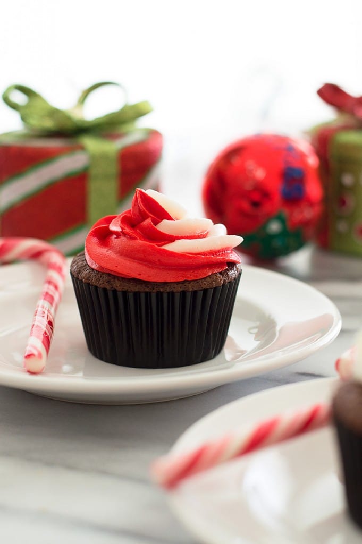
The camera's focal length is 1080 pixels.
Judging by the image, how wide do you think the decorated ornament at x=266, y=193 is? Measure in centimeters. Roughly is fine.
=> ~7 centimetres
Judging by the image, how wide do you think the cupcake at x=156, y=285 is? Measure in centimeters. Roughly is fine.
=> ~7 centimetres
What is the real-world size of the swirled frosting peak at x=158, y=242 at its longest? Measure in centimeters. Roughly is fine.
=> ~6 centimetres
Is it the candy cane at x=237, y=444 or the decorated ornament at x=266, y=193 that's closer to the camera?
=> The candy cane
